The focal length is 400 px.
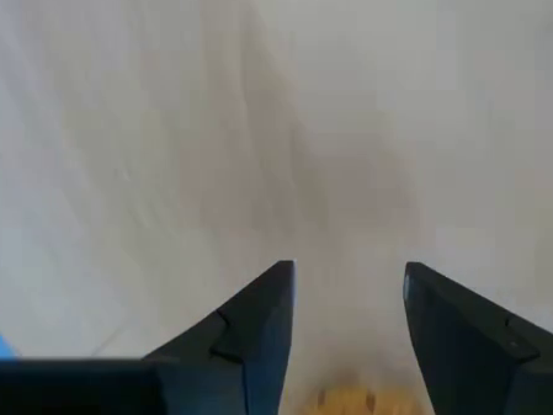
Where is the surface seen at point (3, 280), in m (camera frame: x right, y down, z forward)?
(-0.089, 0.024, 0.139)

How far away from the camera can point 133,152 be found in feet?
0.412

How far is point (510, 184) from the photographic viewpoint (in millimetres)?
271

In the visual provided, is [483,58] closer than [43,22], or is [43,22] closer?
[43,22]

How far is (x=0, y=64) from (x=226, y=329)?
0.344 ft

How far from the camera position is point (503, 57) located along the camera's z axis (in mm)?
247

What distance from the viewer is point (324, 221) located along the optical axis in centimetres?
12.7

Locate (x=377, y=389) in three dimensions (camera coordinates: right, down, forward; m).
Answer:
(0.038, 0.068, 0.144)

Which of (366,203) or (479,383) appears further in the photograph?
(366,203)

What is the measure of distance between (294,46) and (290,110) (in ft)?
0.059

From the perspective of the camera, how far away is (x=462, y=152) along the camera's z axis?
266 mm

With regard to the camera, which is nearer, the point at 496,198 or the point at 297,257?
the point at 297,257

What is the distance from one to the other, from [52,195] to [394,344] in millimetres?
123

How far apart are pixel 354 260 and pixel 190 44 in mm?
82

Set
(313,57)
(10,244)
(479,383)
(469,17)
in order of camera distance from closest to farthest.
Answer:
(479,383), (313,57), (10,244), (469,17)

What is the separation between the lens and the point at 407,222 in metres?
0.126

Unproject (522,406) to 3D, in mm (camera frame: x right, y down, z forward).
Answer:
(35, 29, 53)

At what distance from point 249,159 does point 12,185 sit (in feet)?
0.238

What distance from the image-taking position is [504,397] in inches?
2.27

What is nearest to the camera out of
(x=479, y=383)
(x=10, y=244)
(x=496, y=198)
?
(x=479, y=383)

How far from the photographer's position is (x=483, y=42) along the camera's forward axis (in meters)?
0.246

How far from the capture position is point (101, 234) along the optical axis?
133 mm
